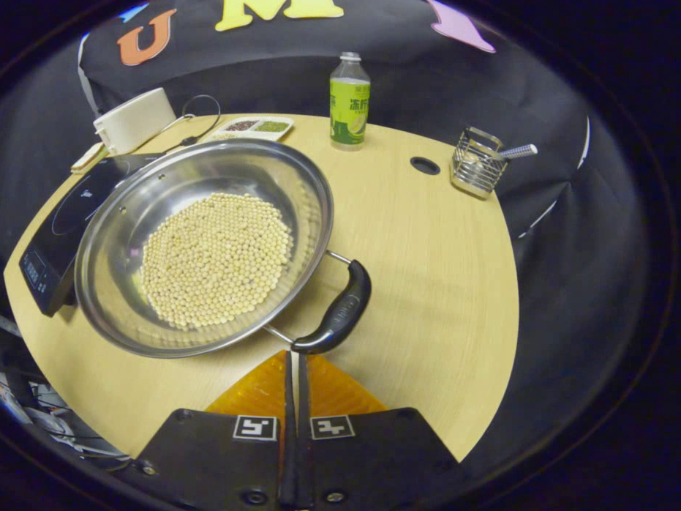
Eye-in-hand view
* **distance from camera to the steel pot near column 114, row 285:** 15.8 centimeters.
* **the green bottle near column 349, row 102 depth estimate:** 28.7 centimeters.
* **range to the point at column 468, row 295:** 23.6 centimeters.
* **range to the white toaster near column 135, row 121:** 32.4 centimeters.
* **depth reading for the point at column 376, row 143:** 40.9 centimeters.
* **range to the point at column 249, row 190:** 25.6 centimeters.
* **camera-to-point at column 468, row 306 distance:** 22.9 centimeters.
* **distant one of the point at column 259, row 382, the point at column 401, row 382:** The point at column 401, row 382.
